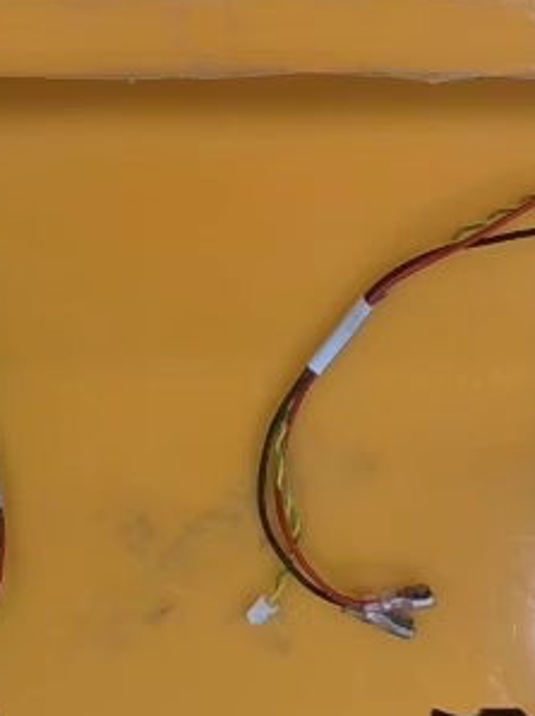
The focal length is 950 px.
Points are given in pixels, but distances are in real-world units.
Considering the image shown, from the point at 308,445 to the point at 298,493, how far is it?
0.01 meters

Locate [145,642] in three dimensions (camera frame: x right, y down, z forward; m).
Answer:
(-0.037, 0.085, 0.289)

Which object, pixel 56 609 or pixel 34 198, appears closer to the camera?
pixel 34 198

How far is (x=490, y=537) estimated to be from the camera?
0.29 m

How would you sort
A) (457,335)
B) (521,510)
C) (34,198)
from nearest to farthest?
1. (34,198)
2. (457,335)
3. (521,510)

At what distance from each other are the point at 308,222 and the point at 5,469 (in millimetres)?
109

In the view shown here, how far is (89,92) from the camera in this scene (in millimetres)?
232

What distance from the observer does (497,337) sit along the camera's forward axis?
265 millimetres

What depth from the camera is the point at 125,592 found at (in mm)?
283

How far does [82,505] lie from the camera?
272 millimetres

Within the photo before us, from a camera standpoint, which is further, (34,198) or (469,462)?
(469,462)

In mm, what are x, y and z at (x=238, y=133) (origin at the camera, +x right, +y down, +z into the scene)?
(-7, -57, 239)

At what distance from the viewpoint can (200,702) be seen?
29.9 centimetres

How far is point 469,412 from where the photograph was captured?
272 mm

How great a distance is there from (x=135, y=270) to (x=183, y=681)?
0.13 meters

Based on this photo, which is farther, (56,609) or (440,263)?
(56,609)

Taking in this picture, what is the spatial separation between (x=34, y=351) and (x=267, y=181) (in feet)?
0.25

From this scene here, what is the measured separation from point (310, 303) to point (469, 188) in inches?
2.03

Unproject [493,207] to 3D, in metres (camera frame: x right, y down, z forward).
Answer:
(0.060, -0.040, 0.252)

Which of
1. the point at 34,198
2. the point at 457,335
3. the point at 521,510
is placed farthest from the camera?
the point at 521,510

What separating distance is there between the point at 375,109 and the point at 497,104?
0.03m

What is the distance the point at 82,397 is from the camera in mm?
260

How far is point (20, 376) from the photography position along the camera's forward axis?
256 mm
